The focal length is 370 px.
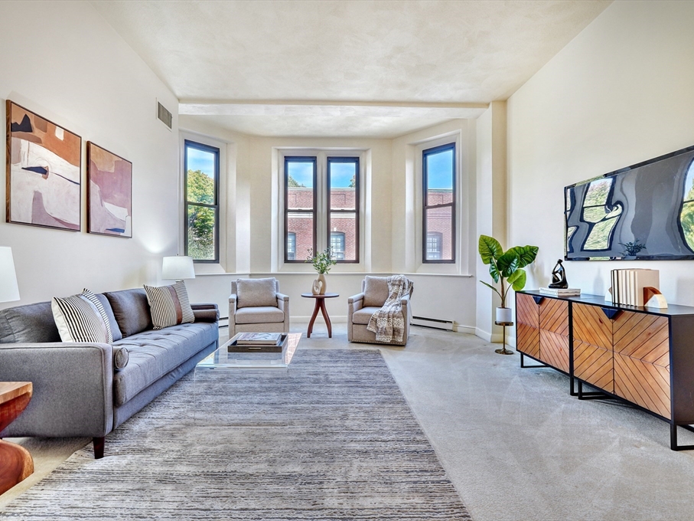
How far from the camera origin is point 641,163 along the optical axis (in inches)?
116

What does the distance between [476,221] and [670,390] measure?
3.81 m

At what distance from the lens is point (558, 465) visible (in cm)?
208

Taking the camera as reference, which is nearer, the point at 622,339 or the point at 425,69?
the point at 622,339

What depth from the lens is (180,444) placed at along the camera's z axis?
2.25 metres

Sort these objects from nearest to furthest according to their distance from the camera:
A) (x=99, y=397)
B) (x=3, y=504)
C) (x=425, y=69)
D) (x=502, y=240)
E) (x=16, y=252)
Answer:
1. (x=3, y=504)
2. (x=99, y=397)
3. (x=16, y=252)
4. (x=425, y=69)
5. (x=502, y=240)

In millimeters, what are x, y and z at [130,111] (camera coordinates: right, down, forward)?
(-2296, -1576, 3900)

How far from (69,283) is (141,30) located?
8.26 ft

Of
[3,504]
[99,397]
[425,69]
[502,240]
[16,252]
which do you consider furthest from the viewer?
[502,240]

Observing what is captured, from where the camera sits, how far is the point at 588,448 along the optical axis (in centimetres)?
227

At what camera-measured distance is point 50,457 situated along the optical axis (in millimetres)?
2097

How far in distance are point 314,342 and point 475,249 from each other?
2.83 metres

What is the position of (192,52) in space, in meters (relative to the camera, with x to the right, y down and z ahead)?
(-1.67, -2.24, 3.99)

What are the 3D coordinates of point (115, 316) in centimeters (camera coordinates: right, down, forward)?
(-198, 48, 314)

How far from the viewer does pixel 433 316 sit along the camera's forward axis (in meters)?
6.34

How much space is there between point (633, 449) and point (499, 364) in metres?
1.86

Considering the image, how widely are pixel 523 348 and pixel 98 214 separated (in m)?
4.36

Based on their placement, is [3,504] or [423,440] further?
[423,440]

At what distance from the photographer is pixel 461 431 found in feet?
8.13

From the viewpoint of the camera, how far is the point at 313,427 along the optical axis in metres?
2.51

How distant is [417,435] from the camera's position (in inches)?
94.6

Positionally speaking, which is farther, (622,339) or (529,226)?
(529,226)

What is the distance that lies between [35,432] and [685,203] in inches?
169
